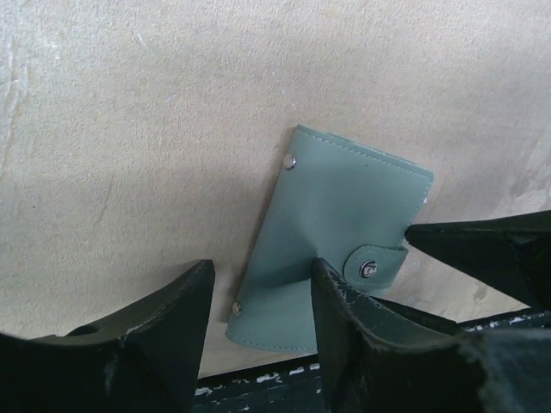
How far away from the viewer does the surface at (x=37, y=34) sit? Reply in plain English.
From the lens, the surface at (x=37, y=34) is about 0.102m away.
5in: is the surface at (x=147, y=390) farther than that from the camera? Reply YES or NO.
NO.
